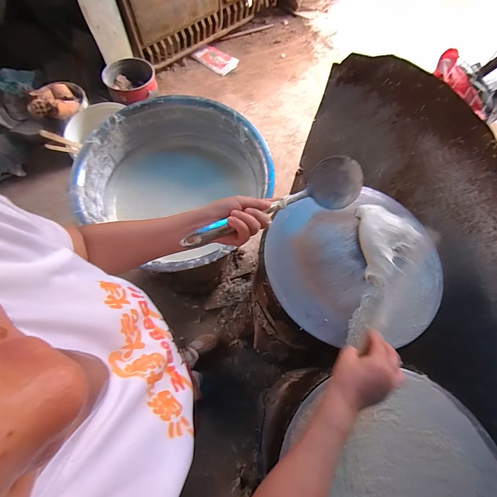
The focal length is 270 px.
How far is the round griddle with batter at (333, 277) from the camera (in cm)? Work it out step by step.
Opposite edges: (264, 267), (441, 267)
Actual size ≈ 36.8 cm
Size in the image = 441 - 264 = 177 px
Distance from the camera = focal length · actual size / size in the image = 270 · 36.8 / 177 = 56.1 cm
